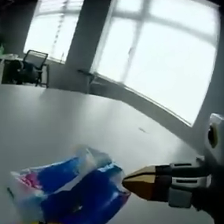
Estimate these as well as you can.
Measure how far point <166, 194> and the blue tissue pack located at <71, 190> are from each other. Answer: The vector from point <166, 194> to the blue tissue pack located at <71, 190> has a length of 0.4 feet.
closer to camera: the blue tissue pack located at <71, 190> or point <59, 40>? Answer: Comparing the blue tissue pack located at <71, 190> and point <59, 40>, the smaller distance from the camera belongs to the blue tissue pack located at <71, 190>.
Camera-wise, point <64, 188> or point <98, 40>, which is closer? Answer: Of the two, point <64, 188> and point <98, 40>, the one nearest the camera is point <64, 188>.
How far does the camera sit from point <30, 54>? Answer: Measured from the camera, point <30, 54> is 8.5 feet away.
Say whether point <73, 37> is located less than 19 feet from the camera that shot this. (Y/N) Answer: Y
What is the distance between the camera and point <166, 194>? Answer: The depth of point <166, 194> is 0.6 feet.
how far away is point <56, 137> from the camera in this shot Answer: Point <56, 137> lies at roughly 1.4 feet from the camera.
